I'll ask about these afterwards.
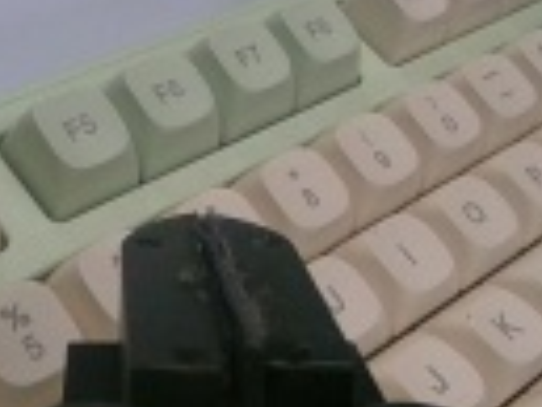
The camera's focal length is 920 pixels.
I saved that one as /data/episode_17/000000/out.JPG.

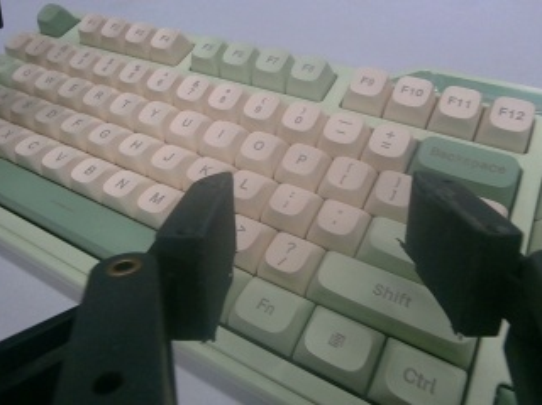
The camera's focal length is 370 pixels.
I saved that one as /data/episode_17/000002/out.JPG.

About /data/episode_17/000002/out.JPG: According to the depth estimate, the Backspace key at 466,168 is 12.4 centimetres from the camera.
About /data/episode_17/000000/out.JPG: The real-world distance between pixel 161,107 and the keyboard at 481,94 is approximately 6.7 centimetres.
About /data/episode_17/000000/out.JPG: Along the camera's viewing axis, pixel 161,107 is 15.7 centimetres out.
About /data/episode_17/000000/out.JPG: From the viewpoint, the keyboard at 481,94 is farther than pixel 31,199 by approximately 4.3 centimetres.
